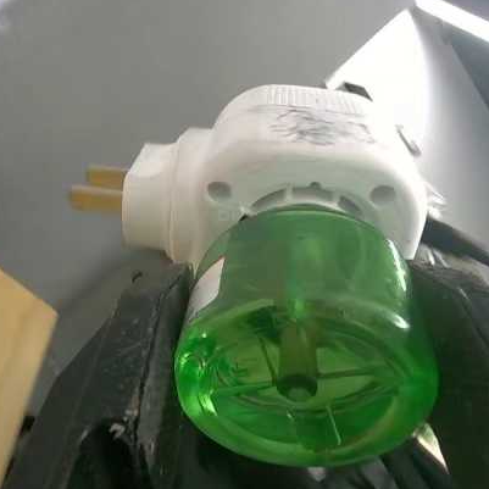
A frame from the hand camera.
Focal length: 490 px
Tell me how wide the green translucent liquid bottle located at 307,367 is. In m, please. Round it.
0.04 meters, roughly.
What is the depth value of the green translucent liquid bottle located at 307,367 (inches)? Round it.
Its depth is about 3 inches.
